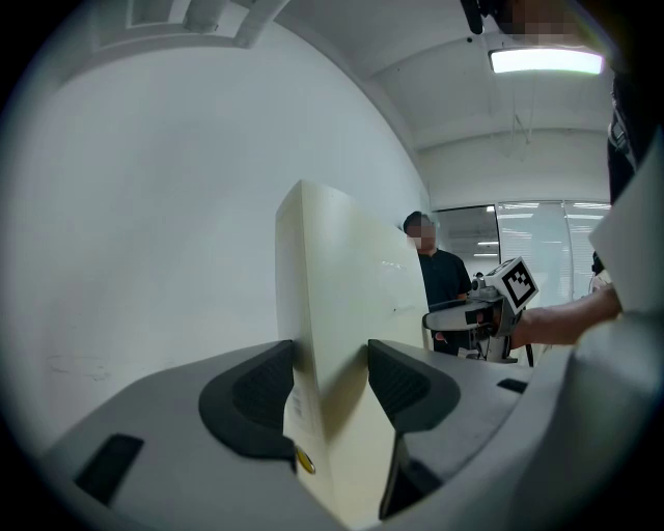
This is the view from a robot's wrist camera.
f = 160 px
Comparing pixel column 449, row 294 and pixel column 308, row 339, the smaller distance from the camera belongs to pixel column 308, row 339.
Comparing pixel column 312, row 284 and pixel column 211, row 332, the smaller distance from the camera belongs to pixel column 312, row 284.
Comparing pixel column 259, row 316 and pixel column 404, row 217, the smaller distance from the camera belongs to pixel column 259, row 316.
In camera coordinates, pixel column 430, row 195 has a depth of two thousand one hundred seventy-nine millimetres.
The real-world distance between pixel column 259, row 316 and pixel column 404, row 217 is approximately one thousand two hundred thirty-one millimetres.
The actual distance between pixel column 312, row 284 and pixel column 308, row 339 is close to thirty-four millimetres.
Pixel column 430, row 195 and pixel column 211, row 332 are two thousand nine hundred fifty-five millimetres apart.
